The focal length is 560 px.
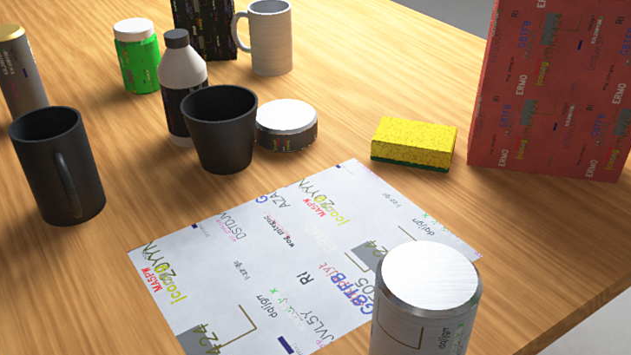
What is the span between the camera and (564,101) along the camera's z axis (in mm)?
615

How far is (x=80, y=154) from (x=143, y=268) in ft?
0.454

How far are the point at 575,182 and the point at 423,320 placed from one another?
0.379 m

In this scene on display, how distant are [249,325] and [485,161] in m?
0.356

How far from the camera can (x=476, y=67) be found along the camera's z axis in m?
0.904

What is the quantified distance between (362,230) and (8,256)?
372mm

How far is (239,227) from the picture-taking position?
59.9 centimetres

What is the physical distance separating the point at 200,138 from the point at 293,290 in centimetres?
22.0

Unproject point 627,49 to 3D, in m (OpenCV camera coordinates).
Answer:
(0.307, -0.126, 0.570)

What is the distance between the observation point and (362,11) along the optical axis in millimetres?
1106

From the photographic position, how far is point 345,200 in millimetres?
637

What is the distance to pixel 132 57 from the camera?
801 millimetres

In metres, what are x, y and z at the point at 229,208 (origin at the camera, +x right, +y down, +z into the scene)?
(-0.097, 0.035, 0.626)

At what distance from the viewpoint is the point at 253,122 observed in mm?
654

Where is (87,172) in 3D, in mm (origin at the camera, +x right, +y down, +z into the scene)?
(-244, -6, 587)

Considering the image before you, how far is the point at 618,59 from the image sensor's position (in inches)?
22.72

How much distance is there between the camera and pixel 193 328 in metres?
0.492
